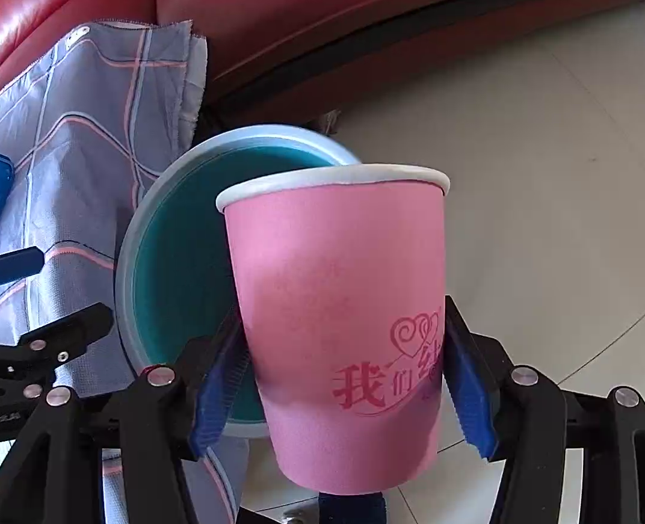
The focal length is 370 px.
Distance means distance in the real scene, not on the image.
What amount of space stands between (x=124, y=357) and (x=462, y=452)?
0.553 m

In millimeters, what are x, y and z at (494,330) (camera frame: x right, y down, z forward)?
(297, 127, 590)

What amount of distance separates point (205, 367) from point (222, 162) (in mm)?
250

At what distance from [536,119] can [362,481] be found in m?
0.815

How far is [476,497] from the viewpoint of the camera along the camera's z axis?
0.518 meters

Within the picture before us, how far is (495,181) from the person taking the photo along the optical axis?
654 mm

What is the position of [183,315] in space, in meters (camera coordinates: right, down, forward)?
(-0.137, 0.055, 0.345)

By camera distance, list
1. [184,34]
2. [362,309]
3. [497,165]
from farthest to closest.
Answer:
[497,165] → [184,34] → [362,309]

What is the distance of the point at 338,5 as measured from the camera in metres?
0.415

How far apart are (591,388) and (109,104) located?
0.861m

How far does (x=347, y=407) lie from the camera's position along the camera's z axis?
8.5cm

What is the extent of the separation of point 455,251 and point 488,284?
0.086 m

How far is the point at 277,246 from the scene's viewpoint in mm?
86

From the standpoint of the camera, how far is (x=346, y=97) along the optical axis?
0.628 meters

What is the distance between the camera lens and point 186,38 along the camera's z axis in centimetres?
39.9

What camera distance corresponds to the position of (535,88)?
679mm

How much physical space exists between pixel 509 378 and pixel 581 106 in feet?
2.858

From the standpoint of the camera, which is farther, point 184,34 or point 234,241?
point 184,34

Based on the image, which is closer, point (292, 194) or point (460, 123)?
point (292, 194)

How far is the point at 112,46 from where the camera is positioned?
387 mm

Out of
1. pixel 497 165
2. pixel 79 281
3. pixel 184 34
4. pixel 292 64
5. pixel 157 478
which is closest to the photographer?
pixel 157 478

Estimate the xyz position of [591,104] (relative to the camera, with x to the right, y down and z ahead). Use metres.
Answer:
(0.627, -0.347, 0.632)

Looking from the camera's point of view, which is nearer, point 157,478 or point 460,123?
point 157,478
